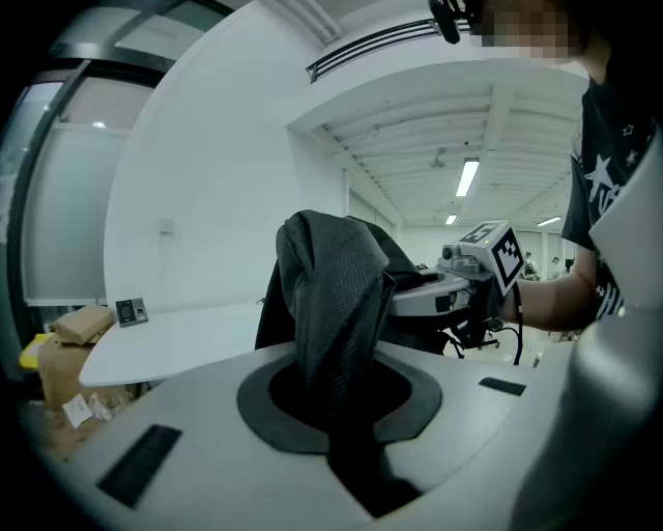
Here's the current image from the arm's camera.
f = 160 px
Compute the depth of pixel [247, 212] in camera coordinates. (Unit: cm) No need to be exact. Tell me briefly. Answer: About 109 cm.
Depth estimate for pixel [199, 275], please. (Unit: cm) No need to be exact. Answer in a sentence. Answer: Its depth is about 83 cm.
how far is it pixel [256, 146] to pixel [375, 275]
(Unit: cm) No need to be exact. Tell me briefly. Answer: About 154 cm.
